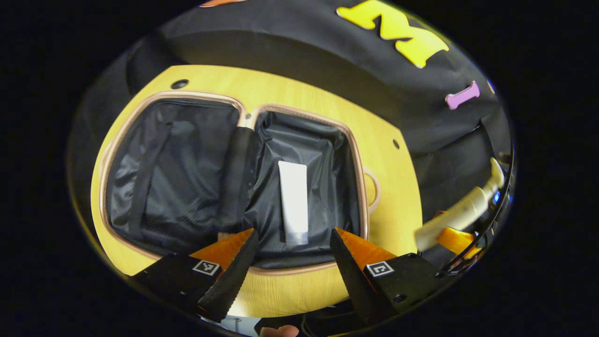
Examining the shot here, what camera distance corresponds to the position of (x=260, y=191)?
0.771 feet

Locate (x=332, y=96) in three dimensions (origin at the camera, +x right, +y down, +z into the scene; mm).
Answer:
(122, -298, 459)

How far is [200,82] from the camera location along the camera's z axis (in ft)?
0.873

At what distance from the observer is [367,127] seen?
1.568 feet

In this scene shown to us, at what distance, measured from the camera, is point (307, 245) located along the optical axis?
229 millimetres

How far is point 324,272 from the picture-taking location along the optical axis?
0.229 m

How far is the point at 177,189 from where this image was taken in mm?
152

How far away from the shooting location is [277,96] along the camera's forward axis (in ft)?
1.165

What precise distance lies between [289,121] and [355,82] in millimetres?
324

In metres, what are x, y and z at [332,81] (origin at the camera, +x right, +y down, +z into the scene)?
(0.110, -0.332, 0.397)

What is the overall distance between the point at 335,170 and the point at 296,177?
3.51 inches

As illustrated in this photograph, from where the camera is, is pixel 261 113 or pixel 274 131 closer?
pixel 261 113

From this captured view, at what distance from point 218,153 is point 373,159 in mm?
416

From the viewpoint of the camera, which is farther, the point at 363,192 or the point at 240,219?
the point at 363,192

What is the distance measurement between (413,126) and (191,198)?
2.929 feet

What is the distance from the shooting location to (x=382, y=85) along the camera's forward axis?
0.374 m

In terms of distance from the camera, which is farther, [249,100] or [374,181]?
[374,181]

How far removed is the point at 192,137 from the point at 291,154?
7.41 inches

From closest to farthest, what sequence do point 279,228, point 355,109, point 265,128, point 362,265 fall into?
point 362,265
point 279,228
point 265,128
point 355,109

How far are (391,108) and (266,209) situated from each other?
628 millimetres

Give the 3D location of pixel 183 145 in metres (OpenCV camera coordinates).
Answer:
(-0.178, -0.044, 0.176)

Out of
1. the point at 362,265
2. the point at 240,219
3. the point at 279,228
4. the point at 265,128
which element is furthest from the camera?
the point at 265,128

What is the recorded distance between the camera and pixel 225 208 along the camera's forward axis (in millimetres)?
161
